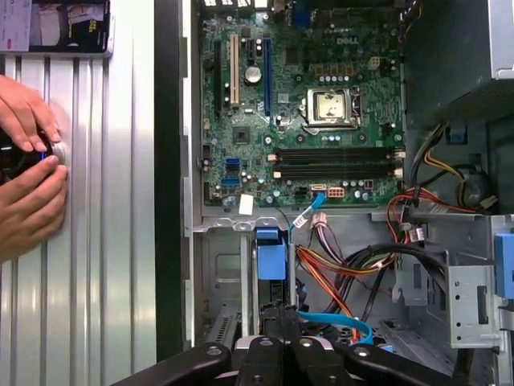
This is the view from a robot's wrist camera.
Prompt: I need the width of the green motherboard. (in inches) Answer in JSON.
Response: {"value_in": 9.5}

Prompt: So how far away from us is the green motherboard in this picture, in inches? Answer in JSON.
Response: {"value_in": 15.2}

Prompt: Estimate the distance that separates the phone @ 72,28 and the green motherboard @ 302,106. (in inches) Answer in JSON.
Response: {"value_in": 12.4}

